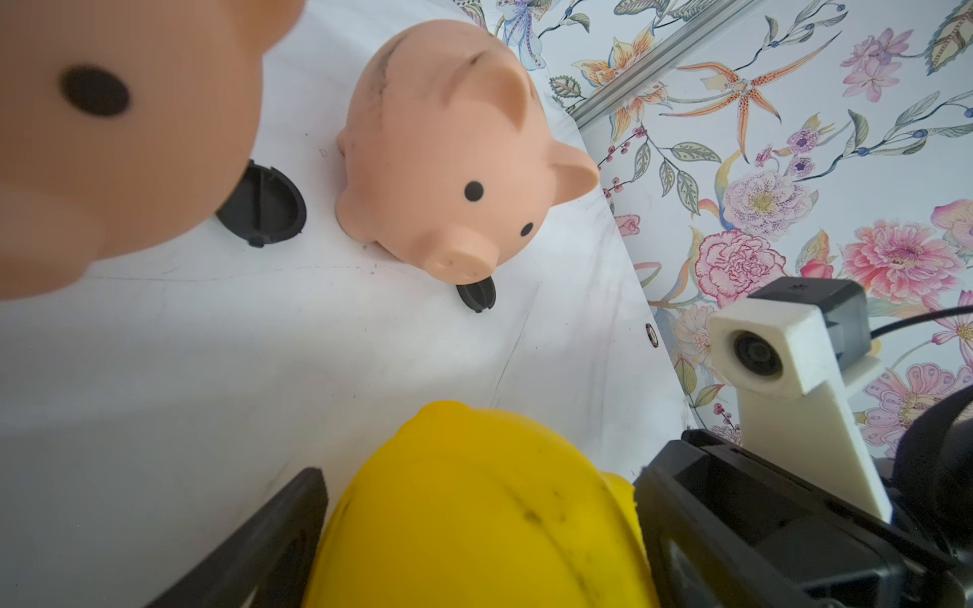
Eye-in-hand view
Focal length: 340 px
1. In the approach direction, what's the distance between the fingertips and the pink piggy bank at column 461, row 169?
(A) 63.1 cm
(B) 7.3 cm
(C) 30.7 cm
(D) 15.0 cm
B
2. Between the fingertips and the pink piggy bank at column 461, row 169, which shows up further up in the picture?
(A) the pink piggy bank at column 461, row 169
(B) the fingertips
A
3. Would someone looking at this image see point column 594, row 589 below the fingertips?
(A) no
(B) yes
B
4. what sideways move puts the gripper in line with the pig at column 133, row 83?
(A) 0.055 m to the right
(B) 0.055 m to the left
B
